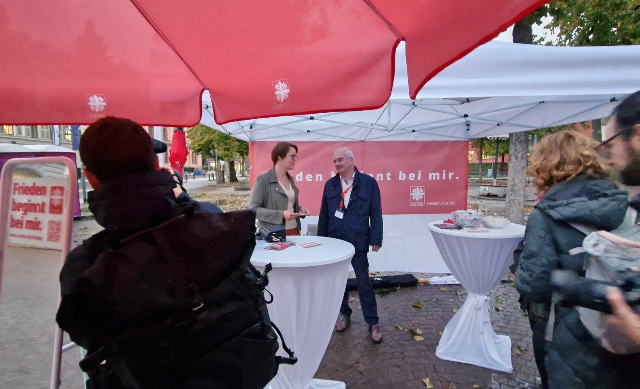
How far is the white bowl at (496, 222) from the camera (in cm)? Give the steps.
Opposite edges: (483, 220), (510, 222)
Real span ≈ 25.7 cm
Apparent span = √((510 - 483)² + (222 - 220)²) = 27 px
Focal length ≈ 330 px
Distance = focal length × real span / apparent span = 330 × 25.7 / 27 = 314.1 cm
